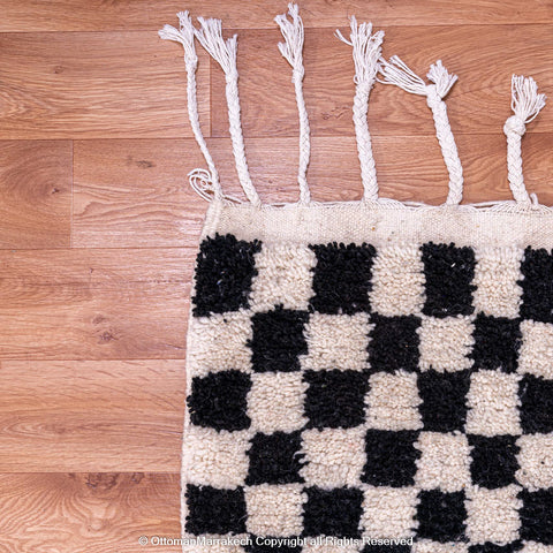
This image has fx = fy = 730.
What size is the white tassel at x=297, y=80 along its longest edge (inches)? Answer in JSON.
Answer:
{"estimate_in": 6.5}
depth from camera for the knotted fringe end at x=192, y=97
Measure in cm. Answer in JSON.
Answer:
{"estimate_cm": 60.6}
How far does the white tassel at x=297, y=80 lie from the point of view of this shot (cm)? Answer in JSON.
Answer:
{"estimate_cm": 60.2}
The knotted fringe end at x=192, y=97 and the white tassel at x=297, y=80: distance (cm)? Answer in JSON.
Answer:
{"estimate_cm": 8.8}
